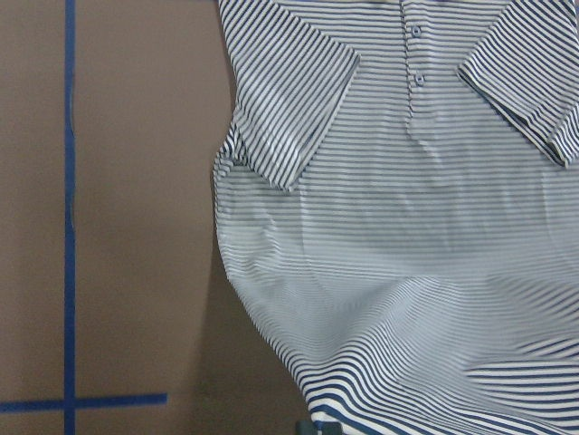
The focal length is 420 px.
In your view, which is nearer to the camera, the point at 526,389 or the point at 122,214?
the point at 526,389

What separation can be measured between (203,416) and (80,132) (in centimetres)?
30.9

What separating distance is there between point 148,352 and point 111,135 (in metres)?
0.220

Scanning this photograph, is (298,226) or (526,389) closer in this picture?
(526,389)

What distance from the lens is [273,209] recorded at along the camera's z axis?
17.25 inches

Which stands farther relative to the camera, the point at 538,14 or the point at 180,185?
the point at 538,14

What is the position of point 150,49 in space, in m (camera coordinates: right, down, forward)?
(-0.144, -0.176, 0.435)

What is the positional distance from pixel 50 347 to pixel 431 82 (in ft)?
1.556

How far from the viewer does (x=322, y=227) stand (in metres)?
0.441

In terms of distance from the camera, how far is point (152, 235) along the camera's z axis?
425mm

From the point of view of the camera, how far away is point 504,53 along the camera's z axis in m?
0.468

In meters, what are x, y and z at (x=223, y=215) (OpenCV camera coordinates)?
(-0.068, -0.005, 0.433)

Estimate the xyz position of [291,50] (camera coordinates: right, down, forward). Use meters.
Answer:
(0.002, -0.179, 0.446)

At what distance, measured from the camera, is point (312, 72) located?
0.446 meters

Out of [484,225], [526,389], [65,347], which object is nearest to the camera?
[526,389]

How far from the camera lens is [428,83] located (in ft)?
1.498

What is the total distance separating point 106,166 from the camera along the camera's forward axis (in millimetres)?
424

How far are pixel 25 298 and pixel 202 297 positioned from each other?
16.9 centimetres

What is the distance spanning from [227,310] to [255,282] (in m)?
0.047

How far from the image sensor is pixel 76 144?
422 mm

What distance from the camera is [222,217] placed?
0.432 meters

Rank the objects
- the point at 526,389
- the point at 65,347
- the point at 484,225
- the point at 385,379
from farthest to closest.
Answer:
the point at 484,225, the point at 65,347, the point at 526,389, the point at 385,379

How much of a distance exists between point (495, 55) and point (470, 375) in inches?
14.19
